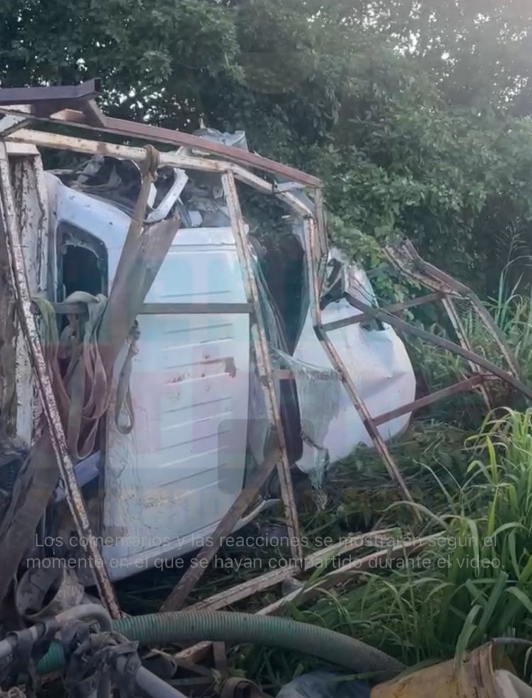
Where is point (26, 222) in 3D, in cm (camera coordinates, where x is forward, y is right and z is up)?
(279, -82, 43)

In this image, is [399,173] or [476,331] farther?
[399,173]

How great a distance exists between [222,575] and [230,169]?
5.56 feet

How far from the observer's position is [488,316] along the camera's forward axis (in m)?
4.59

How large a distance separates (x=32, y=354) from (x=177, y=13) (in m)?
4.01

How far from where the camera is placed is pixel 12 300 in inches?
105

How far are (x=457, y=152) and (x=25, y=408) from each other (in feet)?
17.4

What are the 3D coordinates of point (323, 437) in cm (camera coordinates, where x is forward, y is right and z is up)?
(395, 28, -43)

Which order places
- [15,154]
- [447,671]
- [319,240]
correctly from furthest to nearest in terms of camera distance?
1. [319,240]
2. [15,154]
3. [447,671]

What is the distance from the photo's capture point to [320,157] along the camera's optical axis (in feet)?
21.3

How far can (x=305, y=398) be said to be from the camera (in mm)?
3637

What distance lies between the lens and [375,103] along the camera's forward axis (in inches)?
271

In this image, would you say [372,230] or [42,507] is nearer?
[42,507]

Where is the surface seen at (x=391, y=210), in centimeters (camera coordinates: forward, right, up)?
(635, 98, 108)

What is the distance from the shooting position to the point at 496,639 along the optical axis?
2291mm

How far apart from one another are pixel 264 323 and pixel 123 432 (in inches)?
40.1

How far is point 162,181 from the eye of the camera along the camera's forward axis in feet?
11.1

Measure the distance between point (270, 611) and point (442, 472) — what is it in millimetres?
1711

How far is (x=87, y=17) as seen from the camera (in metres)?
5.80

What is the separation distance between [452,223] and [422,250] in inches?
14.4

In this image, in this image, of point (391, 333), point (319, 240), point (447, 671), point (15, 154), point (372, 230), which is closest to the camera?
point (447, 671)

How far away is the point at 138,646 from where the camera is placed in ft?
7.41

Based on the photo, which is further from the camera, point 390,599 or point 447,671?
point 390,599
